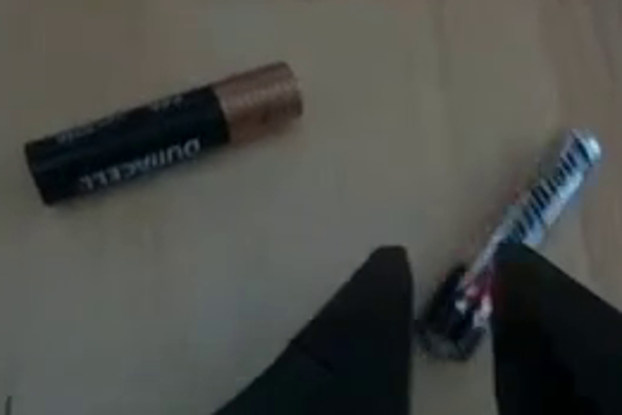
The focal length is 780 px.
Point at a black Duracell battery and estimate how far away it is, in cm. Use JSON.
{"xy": [120, 149], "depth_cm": 11.8}
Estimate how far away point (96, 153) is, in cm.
11.7
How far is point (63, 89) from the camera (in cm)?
12.8
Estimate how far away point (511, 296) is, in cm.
8.7
